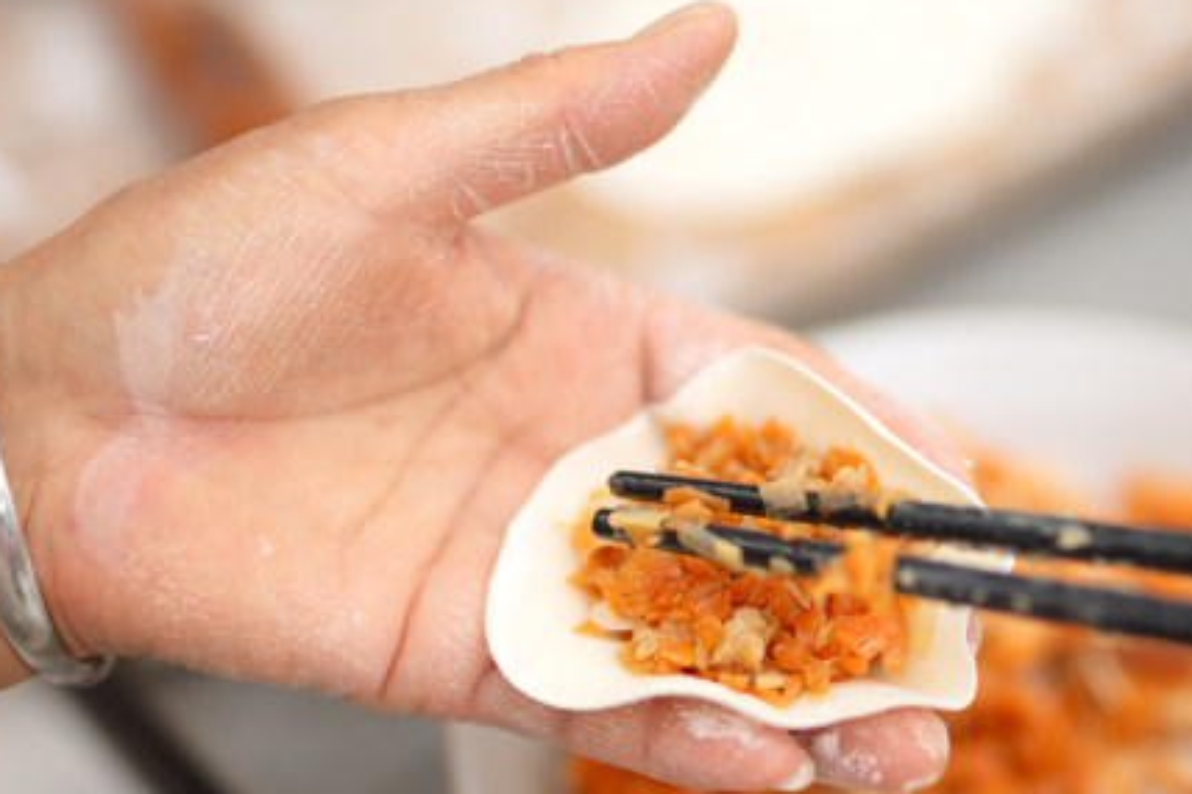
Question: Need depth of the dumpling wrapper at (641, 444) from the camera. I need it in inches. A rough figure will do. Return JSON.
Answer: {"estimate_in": 15}

